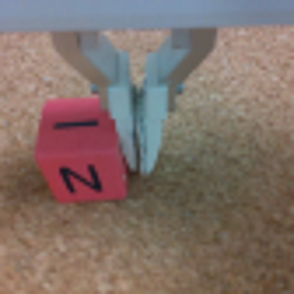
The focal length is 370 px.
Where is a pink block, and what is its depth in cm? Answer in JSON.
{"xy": [78, 155], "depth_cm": 14.4}
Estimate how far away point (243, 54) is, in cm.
24.6
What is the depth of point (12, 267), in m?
0.159
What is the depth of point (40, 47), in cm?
25.5
